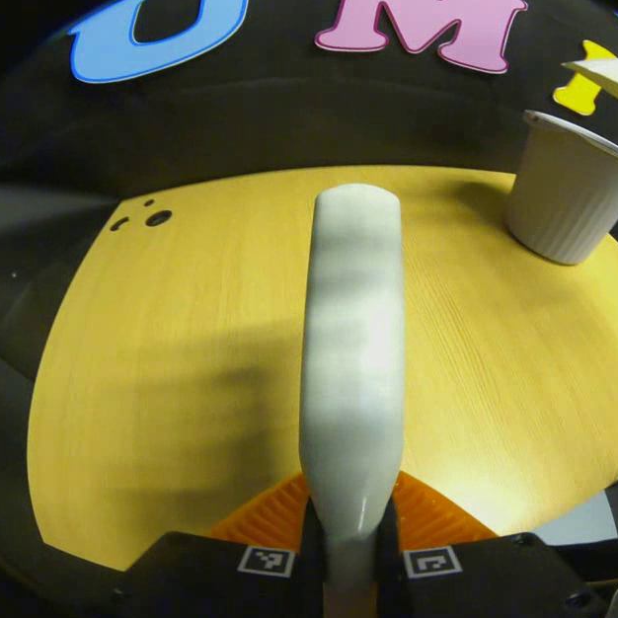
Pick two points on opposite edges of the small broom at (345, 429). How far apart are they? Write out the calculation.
Physical span ~ 3.7 cm
Edge pixels: (300, 429), (404, 431)
Span in the image = sqrt((404 - 300)**2 + (431 - 429)**2) = 104 px
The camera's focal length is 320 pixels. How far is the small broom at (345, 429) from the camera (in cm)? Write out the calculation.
Distance from the camera = focal length * physical span / span in the image = 320 * 3.7 / 104 = 11.4 cm
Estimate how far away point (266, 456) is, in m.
0.246
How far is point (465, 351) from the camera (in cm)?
32.2
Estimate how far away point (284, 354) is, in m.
0.313
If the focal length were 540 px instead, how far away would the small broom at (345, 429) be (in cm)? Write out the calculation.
Distance from the camera = focal length * physical span / span in the image = 540 * 3.7 / 104 = 19.2 cm
